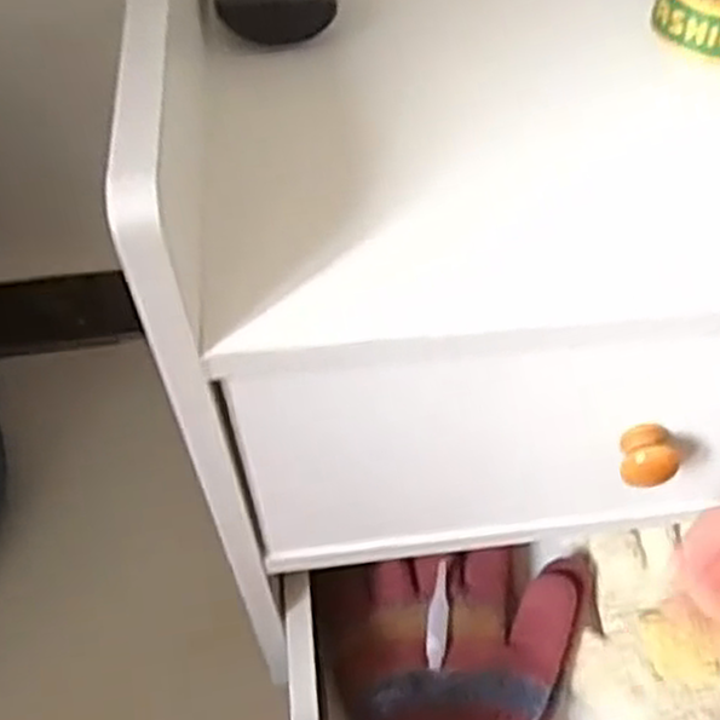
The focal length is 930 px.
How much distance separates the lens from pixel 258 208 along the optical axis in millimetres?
331

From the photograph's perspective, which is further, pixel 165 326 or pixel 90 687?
pixel 90 687

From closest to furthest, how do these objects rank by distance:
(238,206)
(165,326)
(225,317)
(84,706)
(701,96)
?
1. (165,326)
2. (225,317)
3. (238,206)
4. (701,96)
5. (84,706)

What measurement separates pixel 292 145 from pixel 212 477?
126mm

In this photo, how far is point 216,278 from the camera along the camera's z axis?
12.00 inches

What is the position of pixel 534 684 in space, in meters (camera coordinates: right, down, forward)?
(0.086, 0.160, 0.449)

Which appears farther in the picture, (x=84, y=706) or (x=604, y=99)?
(x=84, y=706)

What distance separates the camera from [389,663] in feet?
1.532

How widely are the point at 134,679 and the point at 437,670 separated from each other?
1.338 ft

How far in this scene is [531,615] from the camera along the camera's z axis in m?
0.465

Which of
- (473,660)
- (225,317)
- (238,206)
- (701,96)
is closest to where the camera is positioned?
(225,317)

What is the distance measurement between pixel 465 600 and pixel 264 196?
9.81 inches

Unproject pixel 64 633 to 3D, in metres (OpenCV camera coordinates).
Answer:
(-0.227, 0.214, 0.761)

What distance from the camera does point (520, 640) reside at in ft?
1.522

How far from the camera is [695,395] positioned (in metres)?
0.358

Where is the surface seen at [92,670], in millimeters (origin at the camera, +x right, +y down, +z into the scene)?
(-209, 247, 770)

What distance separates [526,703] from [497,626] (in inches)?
1.77

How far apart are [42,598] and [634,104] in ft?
1.936

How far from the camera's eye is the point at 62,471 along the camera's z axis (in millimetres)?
757

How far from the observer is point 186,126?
33.9 cm

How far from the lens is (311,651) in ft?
1.415

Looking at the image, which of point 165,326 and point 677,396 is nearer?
point 165,326

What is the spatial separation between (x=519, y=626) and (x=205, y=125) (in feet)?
0.941
